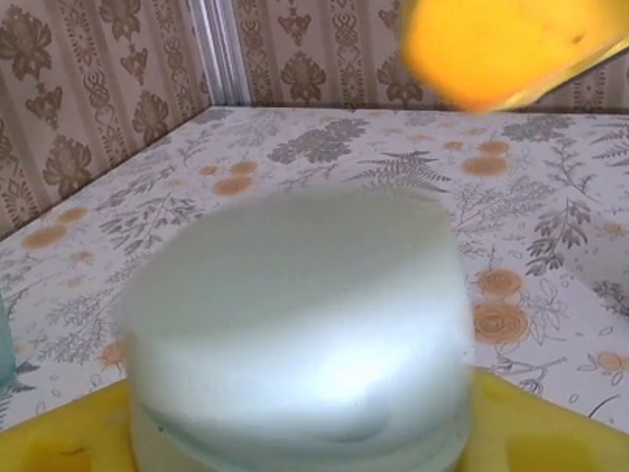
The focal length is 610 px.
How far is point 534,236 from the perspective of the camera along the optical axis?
1.461 feet

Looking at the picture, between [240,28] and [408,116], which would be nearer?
[408,116]

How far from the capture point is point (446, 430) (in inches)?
2.57

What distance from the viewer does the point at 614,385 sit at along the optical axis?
32.1 centimetres

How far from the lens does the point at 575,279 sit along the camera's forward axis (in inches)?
15.64

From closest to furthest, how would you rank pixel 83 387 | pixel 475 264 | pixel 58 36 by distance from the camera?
pixel 83 387 → pixel 475 264 → pixel 58 36

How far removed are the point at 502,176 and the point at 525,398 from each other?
47.6 centimetres

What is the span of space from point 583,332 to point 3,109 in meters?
0.529

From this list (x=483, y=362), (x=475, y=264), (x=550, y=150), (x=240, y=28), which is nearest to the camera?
(x=483, y=362)

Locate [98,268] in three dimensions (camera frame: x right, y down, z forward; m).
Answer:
(-0.177, 0.026, 0.493)

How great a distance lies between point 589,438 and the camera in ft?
0.231

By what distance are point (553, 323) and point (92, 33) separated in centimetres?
55.2

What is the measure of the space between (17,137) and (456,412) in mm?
612

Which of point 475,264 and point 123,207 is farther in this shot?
point 123,207

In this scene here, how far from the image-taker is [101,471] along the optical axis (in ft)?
0.211

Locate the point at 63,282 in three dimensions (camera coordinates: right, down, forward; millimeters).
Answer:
(-202, 37, 485)

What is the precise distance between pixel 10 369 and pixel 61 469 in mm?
360

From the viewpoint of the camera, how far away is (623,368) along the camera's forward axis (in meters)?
0.330

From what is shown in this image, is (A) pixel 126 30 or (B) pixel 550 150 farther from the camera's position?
(A) pixel 126 30

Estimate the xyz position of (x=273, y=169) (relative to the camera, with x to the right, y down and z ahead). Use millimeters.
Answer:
(-42, -69, 614)

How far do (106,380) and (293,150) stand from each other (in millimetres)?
345

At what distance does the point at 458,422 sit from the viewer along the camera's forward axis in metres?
0.068

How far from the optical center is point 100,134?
26.64 inches
